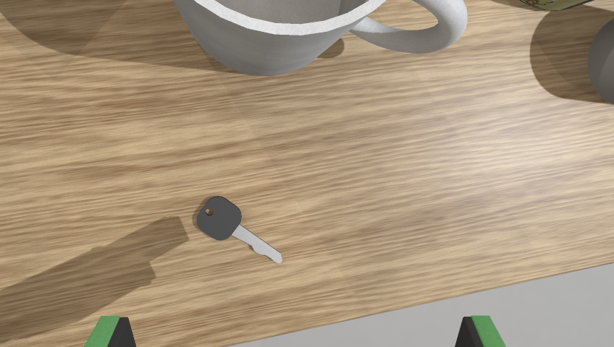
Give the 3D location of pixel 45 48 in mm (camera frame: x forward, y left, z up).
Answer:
(211, 124, 59)

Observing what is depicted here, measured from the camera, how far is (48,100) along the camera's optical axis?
0.703 ft

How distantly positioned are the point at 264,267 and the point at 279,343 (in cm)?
103.1

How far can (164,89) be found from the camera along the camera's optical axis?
0.22 m

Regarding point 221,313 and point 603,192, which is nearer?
point 221,313

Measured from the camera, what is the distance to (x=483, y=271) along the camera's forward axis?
26.1 cm

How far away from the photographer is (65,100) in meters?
0.21

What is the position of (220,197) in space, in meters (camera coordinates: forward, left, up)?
(0.229, 0.045, -0.013)

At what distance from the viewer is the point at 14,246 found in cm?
21.9

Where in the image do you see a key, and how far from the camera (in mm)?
(230,225), 231 mm

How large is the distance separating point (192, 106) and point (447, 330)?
1.23 m

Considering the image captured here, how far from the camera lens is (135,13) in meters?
0.22

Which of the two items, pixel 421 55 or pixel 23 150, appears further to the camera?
pixel 421 55

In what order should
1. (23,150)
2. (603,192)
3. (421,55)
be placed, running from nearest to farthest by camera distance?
(23,150), (421,55), (603,192)

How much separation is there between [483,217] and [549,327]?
4.249 feet

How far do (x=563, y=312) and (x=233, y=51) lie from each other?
1.46 m

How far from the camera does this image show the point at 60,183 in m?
0.22

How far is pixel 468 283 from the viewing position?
26.0 cm
